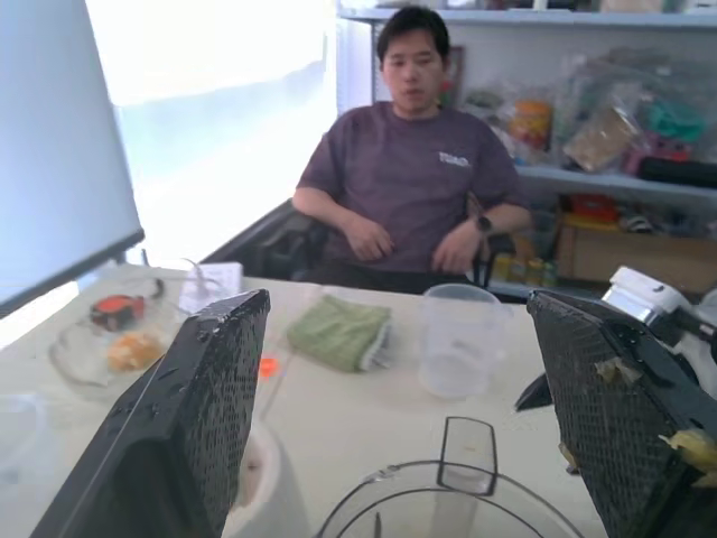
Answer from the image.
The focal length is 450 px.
- I'm curious how wide the green cloth at (340, 331) is. Use inches. Round it. Just the number.
= 5
